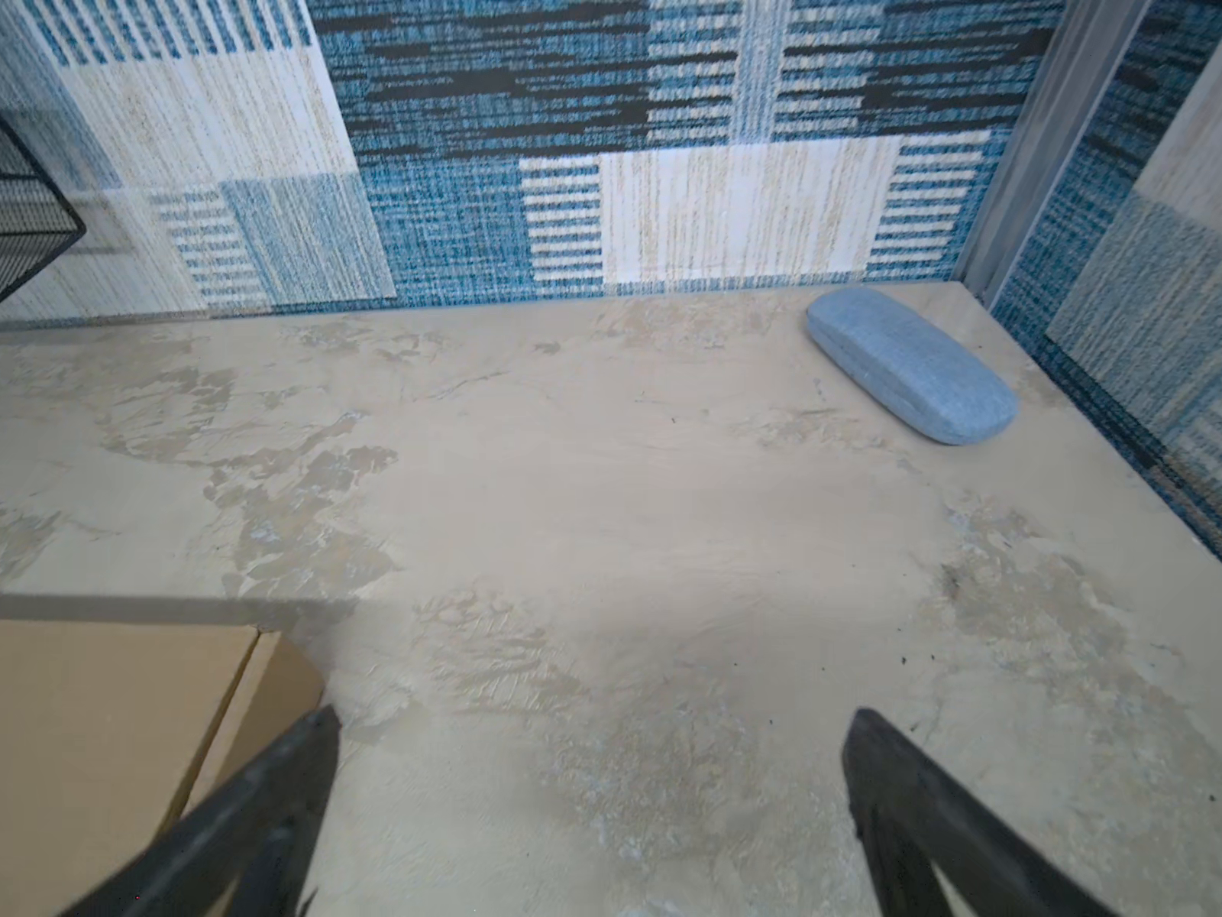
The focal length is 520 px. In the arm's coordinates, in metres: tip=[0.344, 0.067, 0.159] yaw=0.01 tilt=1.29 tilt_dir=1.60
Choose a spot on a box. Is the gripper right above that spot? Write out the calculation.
Box: pixel (52, 737)
Going straight down, the gripper lands at: (614, 899)
Gap right in the image ≈ -0.210 m
Gap up in the image ≈ 0.041 m
Image right, in the arm's axes = (cos(yaw), sin(yaw)) = (cos(0.01), sin(0.01)) = (1.000, 0.010)
Image up, in the arm's axes = (-sin(yaw), cos(yaw)) = (-0.010, 1.000)
Move = gap right × image right + gap up × image up = -0.210 × (1.000, 0.010) + 0.041 × (-0.010, 1.000) = (-0.210, 0.039) m
Goal = tip + move = (0.344, 0.067) + (-0.210, 0.039) = (0.134, 0.106) m
Distance to move = √((-0.210)² + 0.039²) = 0.214 m
Lined up (within 0.02 m)? 0.214 ≥ 0.02, so no
